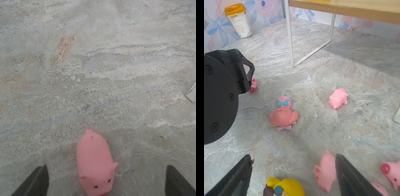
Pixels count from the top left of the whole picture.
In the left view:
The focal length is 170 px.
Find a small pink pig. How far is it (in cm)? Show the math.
Location: (94, 167)
Endpoints: (77, 171), (110, 154)
Apparent size = √((110 - 77)² + (171 - 154)²) = 37 px
Real size ≈ 2.9 cm
Distance = focal length × real size / apparent size = 170 × 2.9 / 37 = 13.3 cm
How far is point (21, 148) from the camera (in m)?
0.16
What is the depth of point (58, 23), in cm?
25.6
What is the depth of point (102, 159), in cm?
13.8
